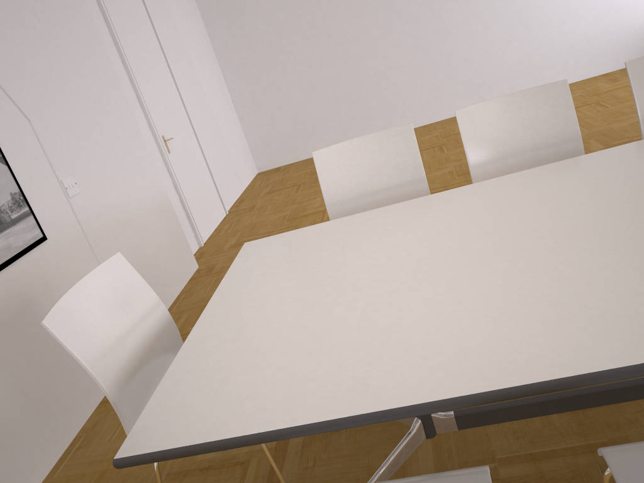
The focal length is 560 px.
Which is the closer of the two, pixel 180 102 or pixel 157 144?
pixel 157 144

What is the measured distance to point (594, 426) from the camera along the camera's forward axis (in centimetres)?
181

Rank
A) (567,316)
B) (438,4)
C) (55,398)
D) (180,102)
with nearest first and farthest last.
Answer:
(567,316) < (55,398) < (180,102) < (438,4)

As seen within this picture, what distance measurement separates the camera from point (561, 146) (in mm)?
2373

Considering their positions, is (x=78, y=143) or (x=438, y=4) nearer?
(x=78, y=143)

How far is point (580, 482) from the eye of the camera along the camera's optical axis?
1634 millimetres

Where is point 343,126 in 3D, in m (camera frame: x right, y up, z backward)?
(0.27, 1.28, -6.91)

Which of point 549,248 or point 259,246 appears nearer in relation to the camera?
point 549,248

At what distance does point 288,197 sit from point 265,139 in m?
1.70

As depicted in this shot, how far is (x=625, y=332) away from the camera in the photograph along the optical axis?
1070 millimetres

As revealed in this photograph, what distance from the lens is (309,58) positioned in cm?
666

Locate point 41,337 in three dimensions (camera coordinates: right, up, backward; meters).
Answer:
(-1.34, -0.51, -2.67)

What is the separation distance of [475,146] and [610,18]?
16.1 feet

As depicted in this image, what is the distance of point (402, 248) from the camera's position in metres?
1.76

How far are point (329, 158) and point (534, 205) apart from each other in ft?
3.48

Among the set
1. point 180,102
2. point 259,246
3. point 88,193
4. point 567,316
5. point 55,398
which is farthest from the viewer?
point 180,102

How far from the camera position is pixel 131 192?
12.4 ft

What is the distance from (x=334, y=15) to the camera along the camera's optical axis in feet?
21.2

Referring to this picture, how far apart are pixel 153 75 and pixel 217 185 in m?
1.33

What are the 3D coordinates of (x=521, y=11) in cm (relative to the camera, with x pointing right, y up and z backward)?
(222, 244, -622)

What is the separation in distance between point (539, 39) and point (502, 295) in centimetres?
586

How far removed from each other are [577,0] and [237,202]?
434cm

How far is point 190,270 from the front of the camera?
4350 mm
